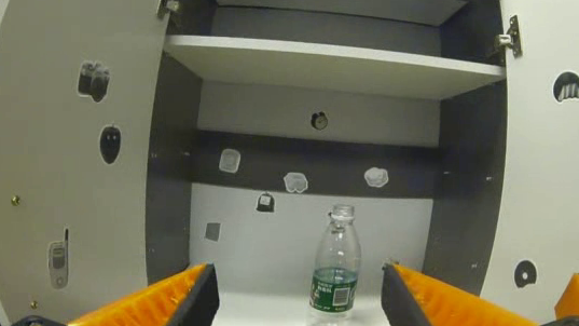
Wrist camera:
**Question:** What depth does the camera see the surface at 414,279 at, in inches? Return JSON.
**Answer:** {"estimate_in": 5.3}

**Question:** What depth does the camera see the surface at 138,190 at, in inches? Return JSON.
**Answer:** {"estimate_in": 15.1}

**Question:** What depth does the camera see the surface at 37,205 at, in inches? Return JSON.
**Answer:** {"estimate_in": 8.0}

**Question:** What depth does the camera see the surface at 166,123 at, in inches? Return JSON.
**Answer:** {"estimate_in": 19.3}

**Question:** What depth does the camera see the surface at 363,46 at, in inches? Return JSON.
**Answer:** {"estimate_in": 25.4}

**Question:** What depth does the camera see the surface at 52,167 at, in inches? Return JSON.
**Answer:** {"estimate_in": 8.7}

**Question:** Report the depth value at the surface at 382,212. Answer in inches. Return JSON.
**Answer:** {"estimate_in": 25.8}

